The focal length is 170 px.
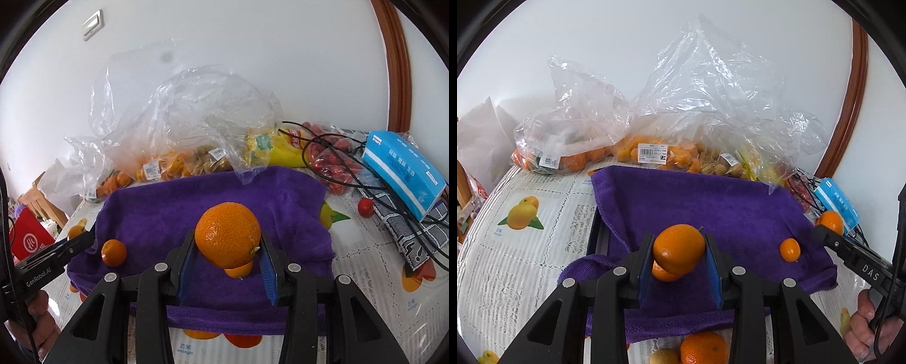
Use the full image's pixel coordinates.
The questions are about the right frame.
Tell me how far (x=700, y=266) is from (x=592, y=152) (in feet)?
0.855

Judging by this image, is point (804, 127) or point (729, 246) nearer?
point (804, 127)

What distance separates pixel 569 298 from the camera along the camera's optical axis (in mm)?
52

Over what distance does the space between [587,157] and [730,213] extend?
0.265 metres

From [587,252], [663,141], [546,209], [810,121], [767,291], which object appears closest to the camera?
[767,291]

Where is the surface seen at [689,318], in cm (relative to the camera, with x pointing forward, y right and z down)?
(10.8, 0.9, 9.6)

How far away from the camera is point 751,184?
0.291 metres

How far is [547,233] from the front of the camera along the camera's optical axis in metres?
0.164

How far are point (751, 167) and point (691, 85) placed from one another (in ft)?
0.717

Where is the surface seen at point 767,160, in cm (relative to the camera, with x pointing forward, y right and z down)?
(25.7, 14.9, -5.7)

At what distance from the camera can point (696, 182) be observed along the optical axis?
0.879 feet

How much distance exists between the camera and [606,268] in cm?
13.0

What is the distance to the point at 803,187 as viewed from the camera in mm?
337

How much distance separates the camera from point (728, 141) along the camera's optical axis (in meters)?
0.300

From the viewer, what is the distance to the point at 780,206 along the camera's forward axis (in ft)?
0.957

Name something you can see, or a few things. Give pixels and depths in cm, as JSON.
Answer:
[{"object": "purple towel", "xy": [709, 207], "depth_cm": 26.5}]

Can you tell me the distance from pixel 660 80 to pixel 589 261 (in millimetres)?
218

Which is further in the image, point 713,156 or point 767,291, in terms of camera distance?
point 713,156
